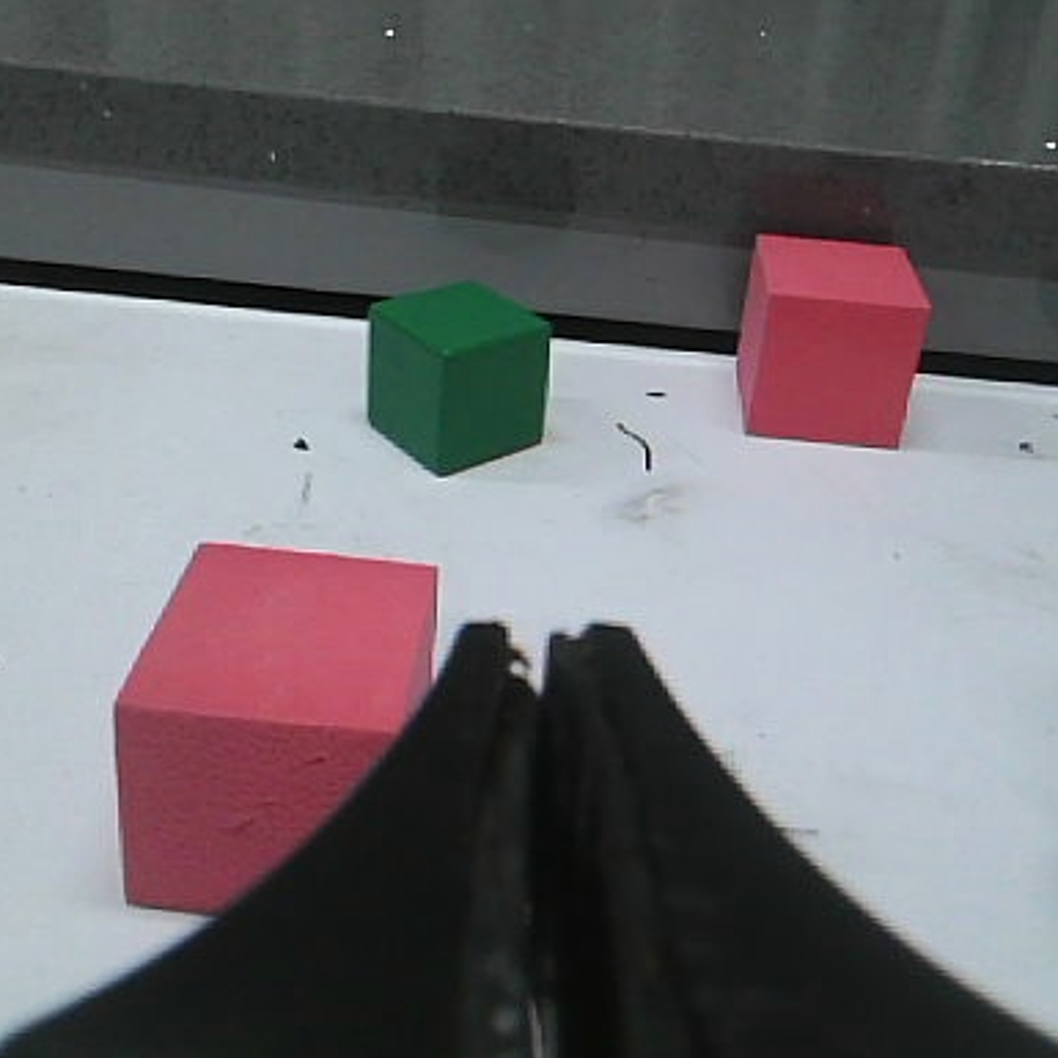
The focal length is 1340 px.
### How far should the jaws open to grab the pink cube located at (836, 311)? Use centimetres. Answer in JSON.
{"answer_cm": 6.6}

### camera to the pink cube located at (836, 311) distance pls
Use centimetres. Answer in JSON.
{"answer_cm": 49.3}

